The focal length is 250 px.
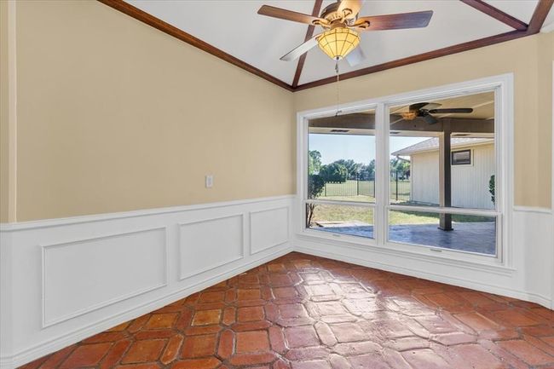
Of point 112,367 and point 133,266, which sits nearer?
point 112,367

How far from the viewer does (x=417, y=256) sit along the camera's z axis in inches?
126

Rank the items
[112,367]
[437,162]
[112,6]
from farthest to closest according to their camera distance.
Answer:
1. [437,162]
2. [112,6]
3. [112,367]

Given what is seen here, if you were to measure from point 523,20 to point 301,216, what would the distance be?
133 inches

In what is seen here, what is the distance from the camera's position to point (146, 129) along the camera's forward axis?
238 cm

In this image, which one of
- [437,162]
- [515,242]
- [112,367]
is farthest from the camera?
[437,162]

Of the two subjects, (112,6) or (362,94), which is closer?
(112,6)

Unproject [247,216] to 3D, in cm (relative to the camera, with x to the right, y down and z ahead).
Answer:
(-40, 43, 344)

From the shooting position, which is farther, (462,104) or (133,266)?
(462,104)

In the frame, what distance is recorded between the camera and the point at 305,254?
13.4 feet

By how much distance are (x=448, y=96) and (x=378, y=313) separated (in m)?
2.57

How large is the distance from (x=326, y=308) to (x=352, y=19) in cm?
256

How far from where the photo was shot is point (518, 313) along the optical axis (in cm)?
233

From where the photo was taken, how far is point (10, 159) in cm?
168

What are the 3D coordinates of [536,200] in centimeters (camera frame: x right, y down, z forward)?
(257, 16, 252)

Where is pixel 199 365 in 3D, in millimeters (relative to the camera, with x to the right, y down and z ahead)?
(-525, 1217, 1714)

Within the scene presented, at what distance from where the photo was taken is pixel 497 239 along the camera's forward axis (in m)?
2.79

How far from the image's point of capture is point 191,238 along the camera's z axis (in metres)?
2.76

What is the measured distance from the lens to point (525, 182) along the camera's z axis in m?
2.57

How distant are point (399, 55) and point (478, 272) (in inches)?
106

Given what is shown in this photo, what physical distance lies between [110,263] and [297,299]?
1763mm

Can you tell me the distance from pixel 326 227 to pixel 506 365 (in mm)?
2531

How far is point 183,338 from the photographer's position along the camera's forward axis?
1997 millimetres
